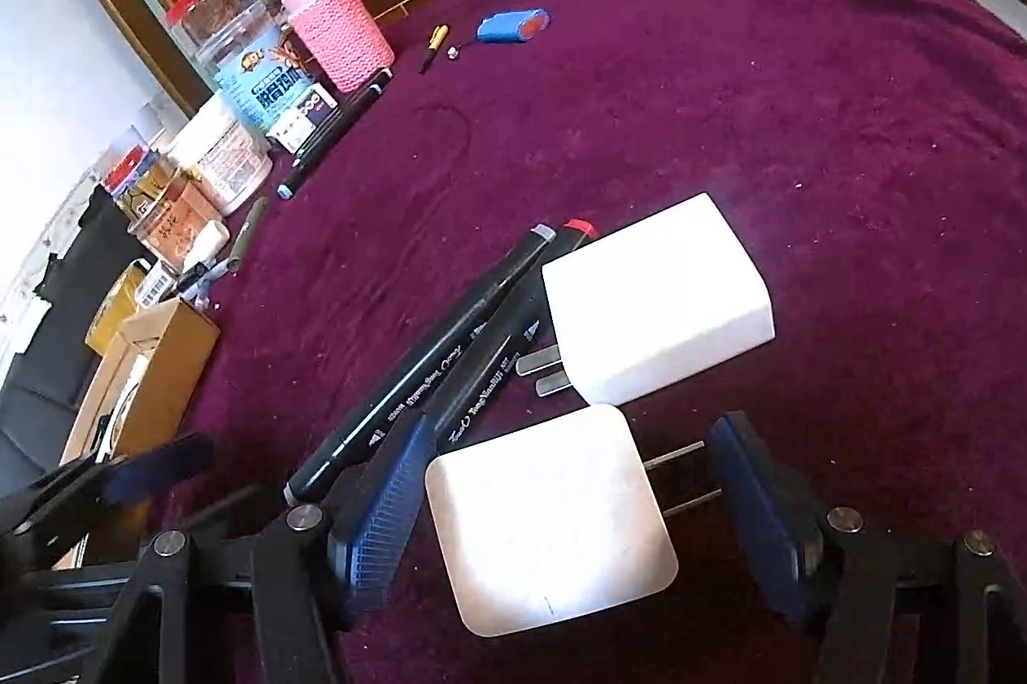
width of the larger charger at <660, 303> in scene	5.5 centimeters.
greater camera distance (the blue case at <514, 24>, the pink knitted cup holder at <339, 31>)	The pink knitted cup holder.
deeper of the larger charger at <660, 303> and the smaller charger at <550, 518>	The larger charger.
